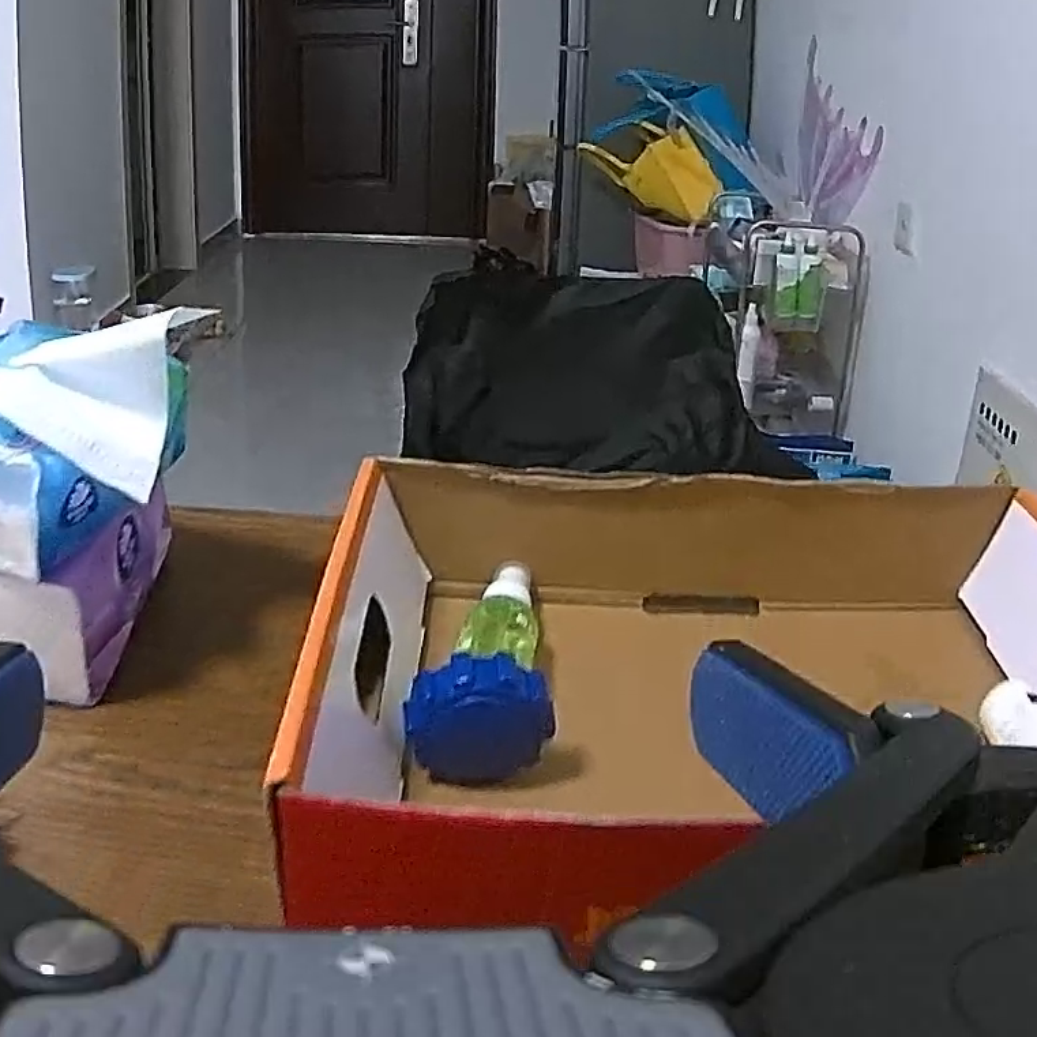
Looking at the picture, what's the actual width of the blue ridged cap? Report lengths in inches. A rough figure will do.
Roughly 2 inches

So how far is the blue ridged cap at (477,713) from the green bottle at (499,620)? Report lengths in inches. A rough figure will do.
Roughly 3 inches

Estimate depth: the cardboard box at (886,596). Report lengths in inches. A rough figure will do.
Roughly 18 inches

